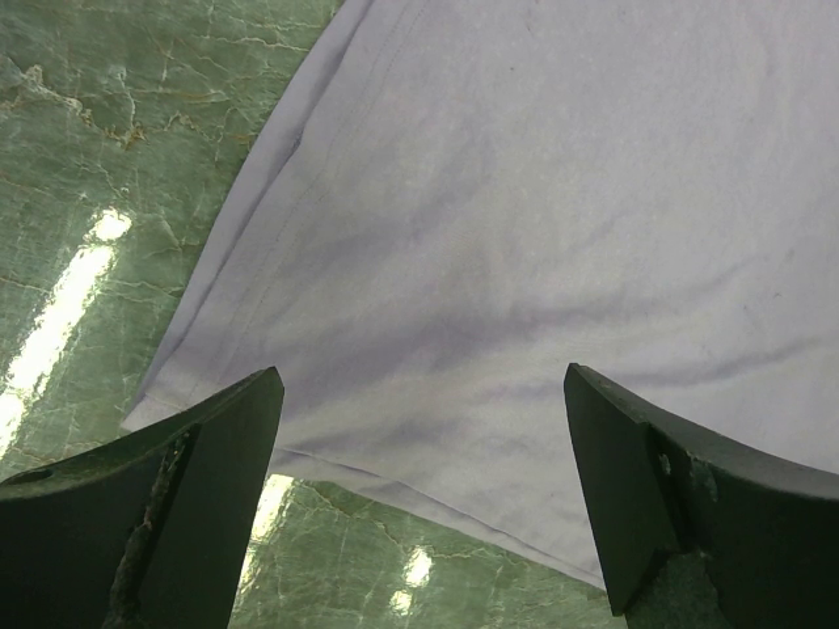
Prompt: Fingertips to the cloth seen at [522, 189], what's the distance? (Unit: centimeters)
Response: 14.9 centimeters

